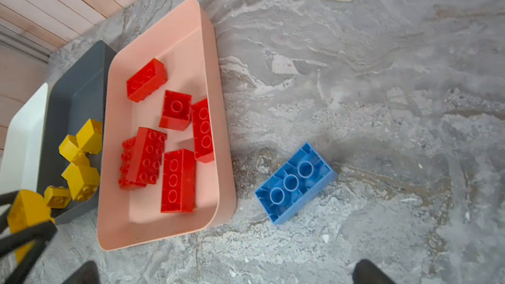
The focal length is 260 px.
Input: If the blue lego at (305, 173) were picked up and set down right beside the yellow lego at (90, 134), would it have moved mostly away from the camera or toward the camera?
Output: away from the camera
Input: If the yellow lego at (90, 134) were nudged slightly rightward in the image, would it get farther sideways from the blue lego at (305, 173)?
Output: no
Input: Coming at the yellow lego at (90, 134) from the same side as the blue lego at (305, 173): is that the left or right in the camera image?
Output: right
